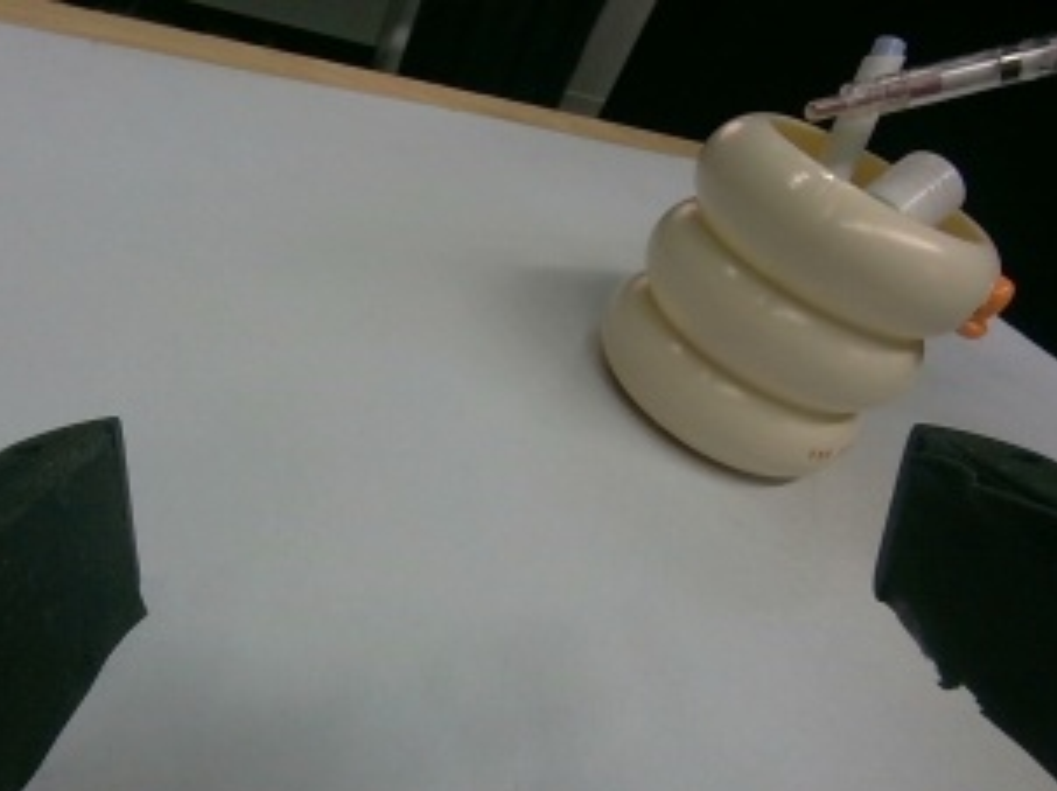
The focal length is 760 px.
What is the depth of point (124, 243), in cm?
24.1
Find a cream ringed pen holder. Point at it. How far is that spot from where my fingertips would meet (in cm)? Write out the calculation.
Where the fingertips would meet: at (498, 471), depth ≈ 11.4 cm
Cream ringed pen holder: at (792, 295), depth ≈ 23.4 cm
Forward = object depth - fingertip depth = 23.4 - 11.4 = 12.0 cm
Right of the fingertips ≈ 10.1 cm
Down from the fingertips ≈ -4.6 cm
Straight-line distance = sqrt(forward^2 + right^2 + down^2) = sqrt(12.0^2 + 10.1^2 + (-4.6)^2) = 16.3 cm
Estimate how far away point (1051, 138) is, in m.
0.83
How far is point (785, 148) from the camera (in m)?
0.23
